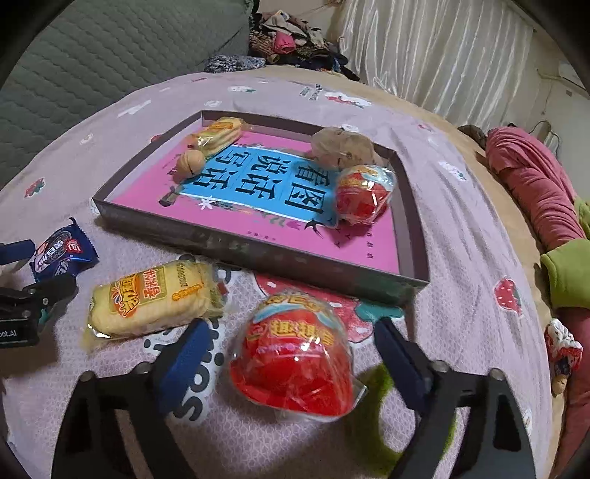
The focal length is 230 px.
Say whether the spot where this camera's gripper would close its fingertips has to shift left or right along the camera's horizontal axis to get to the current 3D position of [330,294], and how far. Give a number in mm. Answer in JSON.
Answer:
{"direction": "right", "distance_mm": 27}

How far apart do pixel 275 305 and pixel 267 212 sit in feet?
0.396

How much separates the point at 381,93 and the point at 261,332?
4.500ft

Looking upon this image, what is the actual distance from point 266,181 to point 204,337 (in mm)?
177

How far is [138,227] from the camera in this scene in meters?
0.159

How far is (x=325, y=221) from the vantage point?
0.205 meters

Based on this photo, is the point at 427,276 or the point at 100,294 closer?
the point at 100,294

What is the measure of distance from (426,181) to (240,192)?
27.7 cm

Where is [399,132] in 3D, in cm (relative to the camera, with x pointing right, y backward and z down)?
(24.0, -41.1, -28.2)

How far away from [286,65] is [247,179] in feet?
5.048

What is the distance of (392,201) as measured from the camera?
24.2cm

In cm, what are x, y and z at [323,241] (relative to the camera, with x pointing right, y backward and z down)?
(2.5, -19.0, -1.3)

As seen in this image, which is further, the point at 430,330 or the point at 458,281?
the point at 458,281

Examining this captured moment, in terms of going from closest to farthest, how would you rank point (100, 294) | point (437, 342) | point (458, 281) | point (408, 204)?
point (100, 294), point (437, 342), point (458, 281), point (408, 204)

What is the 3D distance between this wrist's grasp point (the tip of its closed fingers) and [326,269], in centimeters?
4.2

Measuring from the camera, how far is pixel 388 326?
3.68 inches

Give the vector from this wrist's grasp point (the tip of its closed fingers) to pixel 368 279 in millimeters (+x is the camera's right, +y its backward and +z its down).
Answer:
(51, -21, -21)

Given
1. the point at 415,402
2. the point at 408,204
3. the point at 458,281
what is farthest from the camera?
the point at 408,204

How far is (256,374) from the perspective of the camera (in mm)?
79

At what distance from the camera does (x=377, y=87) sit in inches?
64.59

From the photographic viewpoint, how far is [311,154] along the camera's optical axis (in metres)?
0.280

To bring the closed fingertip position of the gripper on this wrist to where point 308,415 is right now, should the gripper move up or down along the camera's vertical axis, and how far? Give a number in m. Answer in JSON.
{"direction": "down", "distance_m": 0.023}

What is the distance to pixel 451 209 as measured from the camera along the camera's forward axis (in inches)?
10.33

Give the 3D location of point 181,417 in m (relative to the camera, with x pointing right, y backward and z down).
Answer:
(-0.061, -0.091, 0.088)

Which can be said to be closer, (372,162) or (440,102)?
(372,162)

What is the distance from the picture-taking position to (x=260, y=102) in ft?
1.245

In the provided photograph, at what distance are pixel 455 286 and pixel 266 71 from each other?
3.880 feet
